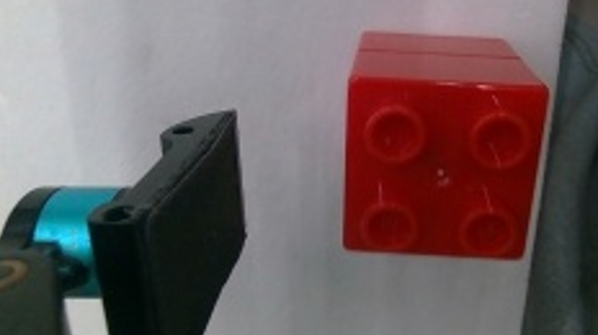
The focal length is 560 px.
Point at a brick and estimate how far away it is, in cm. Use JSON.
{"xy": [444, 148], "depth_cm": 9.1}
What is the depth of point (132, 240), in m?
0.066
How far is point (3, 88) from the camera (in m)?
0.132
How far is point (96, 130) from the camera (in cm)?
13.4
